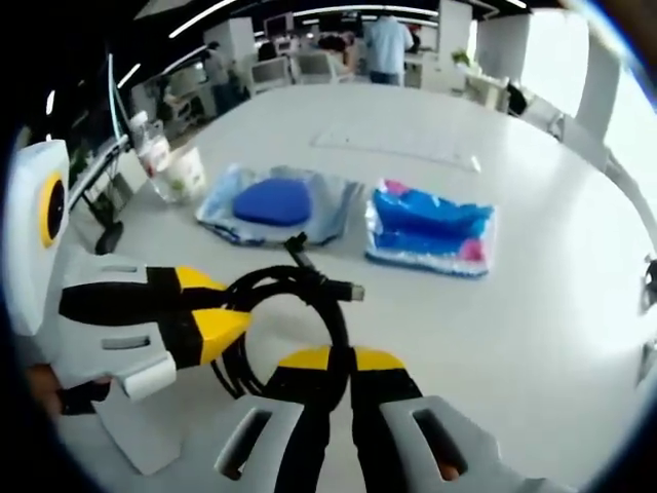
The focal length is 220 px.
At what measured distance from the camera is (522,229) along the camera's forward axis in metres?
0.22

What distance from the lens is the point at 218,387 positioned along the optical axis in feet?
0.46

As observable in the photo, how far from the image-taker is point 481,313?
16.7cm

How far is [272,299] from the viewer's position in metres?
0.19

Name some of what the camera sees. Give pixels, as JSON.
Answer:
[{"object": "cable", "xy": [308, 279]}]

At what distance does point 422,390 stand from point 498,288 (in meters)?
0.13

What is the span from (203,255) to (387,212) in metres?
0.21

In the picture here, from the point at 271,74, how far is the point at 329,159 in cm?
239.4

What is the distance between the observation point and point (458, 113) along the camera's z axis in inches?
18.74

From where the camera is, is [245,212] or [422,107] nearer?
[245,212]

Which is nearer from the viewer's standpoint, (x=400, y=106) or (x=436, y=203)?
(x=436, y=203)

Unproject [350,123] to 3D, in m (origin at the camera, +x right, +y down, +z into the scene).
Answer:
(0.026, -0.268, 0.406)

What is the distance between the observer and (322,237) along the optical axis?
0.21 metres

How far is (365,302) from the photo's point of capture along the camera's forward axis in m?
0.18

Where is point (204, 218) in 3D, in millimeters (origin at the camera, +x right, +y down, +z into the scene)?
(-180, -43, 251)

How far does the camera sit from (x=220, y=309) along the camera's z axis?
0.11 meters

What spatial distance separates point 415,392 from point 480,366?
0.14 m

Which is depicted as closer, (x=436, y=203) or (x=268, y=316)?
(x=268, y=316)
